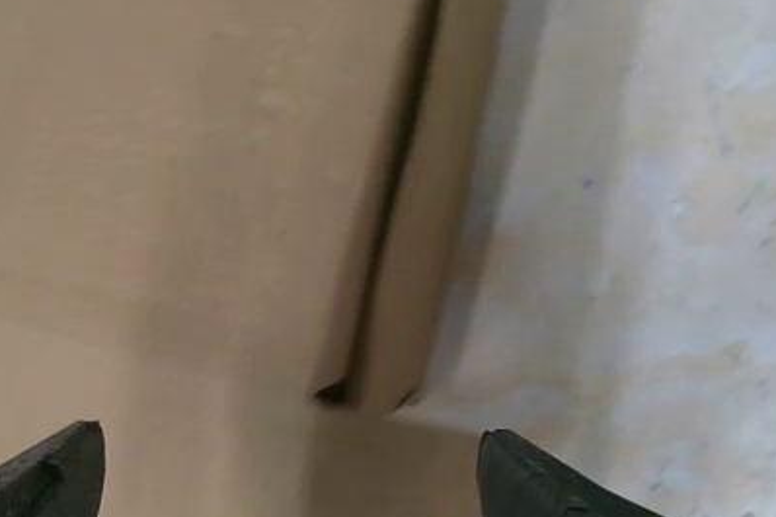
The camera is separated from the cardboard near (82,147) by 0.222 meters.
The lateral shift required before the jaws line up with the cardboard near (82,147) is 0.060 meters to the left.
